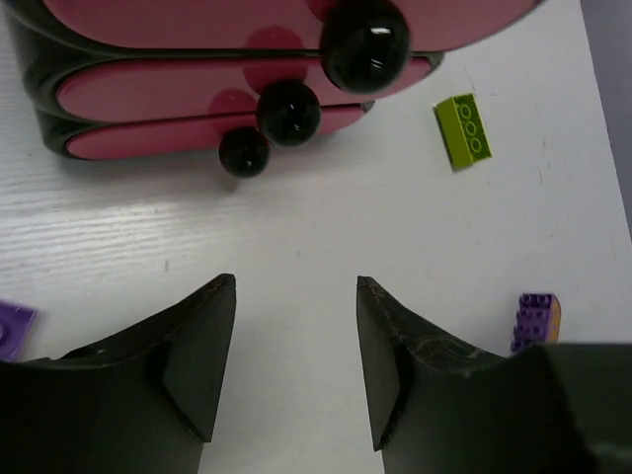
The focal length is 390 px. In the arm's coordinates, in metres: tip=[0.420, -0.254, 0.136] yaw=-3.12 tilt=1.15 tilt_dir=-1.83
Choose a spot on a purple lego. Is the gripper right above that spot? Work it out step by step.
Purple lego: pixel (16, 318)
Going straight down, the gripper lands at: (209, 295)
Error right in the picture ~ -0.097 m
Error up in the picture ~ -0.014 m
Picture right, in the arm's axes = (cos(yaw), sin(yaw)) = (cos(-3.12), sin(-3.12)) = (-1.000, -0.022)
Picture up, in the arm's axes = (-sin(yaw), cos(yaw)) = (0.022, -1.000)
Move = error right * picture right + error up * picture up = -0.097 * (-1.000, -0.022) + (-0.014) * (0.022, -1.000) = (0.097, 0.016) m
Goal = tip + move = (0.420, -0.254) + (0.097, 0.016) = (0.517, -0.238) m
Distance to move = sqrt(0.097**2 + 0.016**2) = 0.098 m
Lined up (within 0.02 m)? 0.098 >= 0.02, so no
